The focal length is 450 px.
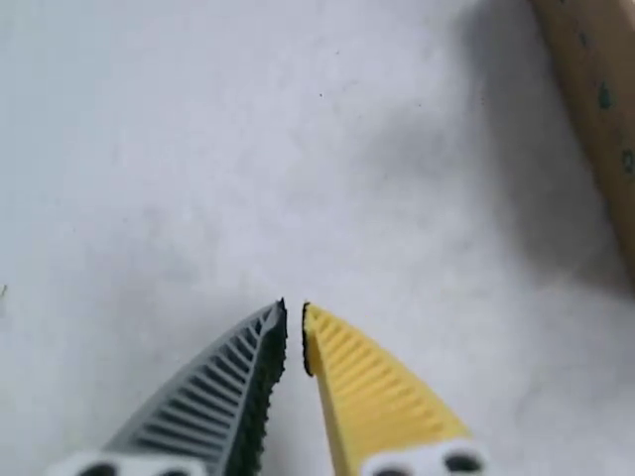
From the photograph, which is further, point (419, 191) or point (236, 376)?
point (419, 191)

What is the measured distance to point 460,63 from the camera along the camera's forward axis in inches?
7.28

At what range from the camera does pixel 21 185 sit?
240 mm

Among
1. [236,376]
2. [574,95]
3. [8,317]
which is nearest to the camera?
[236,376]

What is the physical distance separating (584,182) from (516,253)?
3.4cm

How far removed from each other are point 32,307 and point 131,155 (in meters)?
0.09

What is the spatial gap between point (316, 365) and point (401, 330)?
0.170 ft

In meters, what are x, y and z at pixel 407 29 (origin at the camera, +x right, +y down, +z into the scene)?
(0.039, -0.092, 0.198)

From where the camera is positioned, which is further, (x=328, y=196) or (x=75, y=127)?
(x=75, y=127)

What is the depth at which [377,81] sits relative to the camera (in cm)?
19.4

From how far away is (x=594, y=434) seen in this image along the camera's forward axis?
132 mm

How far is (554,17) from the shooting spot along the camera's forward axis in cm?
16.7

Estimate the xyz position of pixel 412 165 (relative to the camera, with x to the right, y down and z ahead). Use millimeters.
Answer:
(37, -29, 176)

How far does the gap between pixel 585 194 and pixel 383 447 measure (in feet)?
0.39

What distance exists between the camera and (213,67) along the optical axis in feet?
0.74

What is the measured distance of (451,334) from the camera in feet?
0.50

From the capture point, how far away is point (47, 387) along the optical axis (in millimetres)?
194

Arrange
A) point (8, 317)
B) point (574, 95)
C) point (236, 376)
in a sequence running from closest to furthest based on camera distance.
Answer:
point (236, 376) < point (574, 95) < point (8, 317)

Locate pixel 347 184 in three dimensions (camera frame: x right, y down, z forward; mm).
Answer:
(12, -22, 182)

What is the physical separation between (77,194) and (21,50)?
0.13 meters

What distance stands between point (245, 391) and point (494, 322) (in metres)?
0.09

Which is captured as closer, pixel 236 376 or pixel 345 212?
pixel 236 376

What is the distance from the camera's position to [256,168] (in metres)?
0.20
